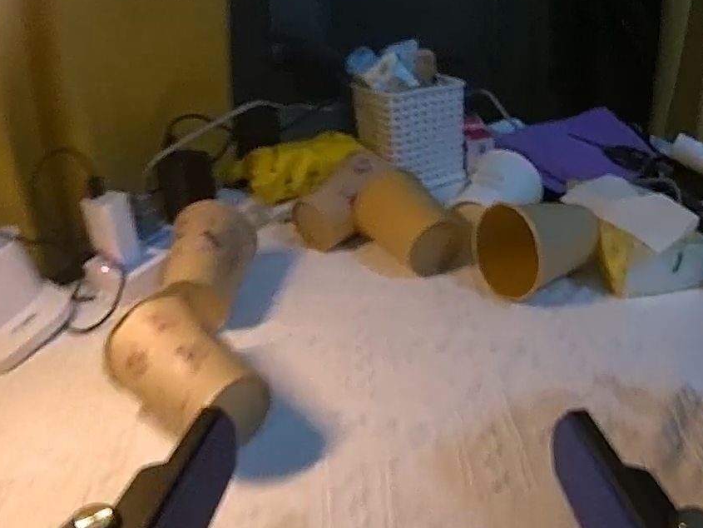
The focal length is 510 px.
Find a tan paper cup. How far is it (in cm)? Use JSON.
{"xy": [521, 254], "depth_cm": 38.4}
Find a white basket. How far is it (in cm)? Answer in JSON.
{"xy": [415, 130], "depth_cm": 51.7}
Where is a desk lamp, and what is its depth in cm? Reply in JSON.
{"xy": [3, 306], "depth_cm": 34.1}
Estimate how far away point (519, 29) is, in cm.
99.0
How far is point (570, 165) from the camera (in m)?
0.53
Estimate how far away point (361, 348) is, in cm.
34.2
